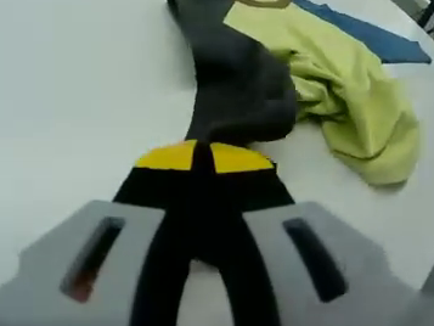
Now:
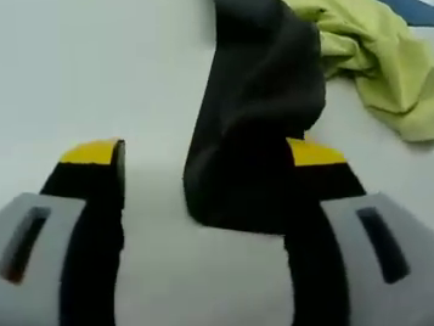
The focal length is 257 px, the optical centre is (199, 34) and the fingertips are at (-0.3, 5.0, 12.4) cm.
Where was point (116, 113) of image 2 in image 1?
[94, 137]
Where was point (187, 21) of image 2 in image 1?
[161, 55]
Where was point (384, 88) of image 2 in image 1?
[352, 132]
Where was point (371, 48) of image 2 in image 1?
[340, 93]
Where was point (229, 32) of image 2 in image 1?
[205, 72]
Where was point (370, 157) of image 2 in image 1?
[331, 200]
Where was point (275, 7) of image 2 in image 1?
[248, 48]
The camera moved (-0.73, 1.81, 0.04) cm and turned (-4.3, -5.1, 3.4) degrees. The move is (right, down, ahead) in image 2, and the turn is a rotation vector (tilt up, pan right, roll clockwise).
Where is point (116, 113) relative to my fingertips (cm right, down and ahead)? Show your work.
In image 1: (94, 137)
Lens distortion: too large to triangulate
Depth by eye ≈ 15.7 cm
Right of the camera ≈ -5.5 cm
Down from the camera ≈ 5.2 cm
From the fingertips = (right, down, depth) - fingertips = (-5.5, 5.2, 15.7) - (-0.3, 5.0, 12.4) = (-5.2, 0.2, 3.3) cm
Is that point where the fingertips would close? no
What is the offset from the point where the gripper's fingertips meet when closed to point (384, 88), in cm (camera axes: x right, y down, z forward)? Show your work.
In image 1: (352, 132)
Lens distortion: too large to triangulate
Depth by eye ≈ 18.6 cm
Right of the camera ≈ 16.9 cm
Down from the camera ≈ 4.9 cm
From the fingertips = (right, down, depth) - fingertips = (16.9, 4.9, 18.6) - (-0.3, 5.0, 12.4) = (17.2, -0.1, 6.2) cm
Is that point where the fingertips would close? no
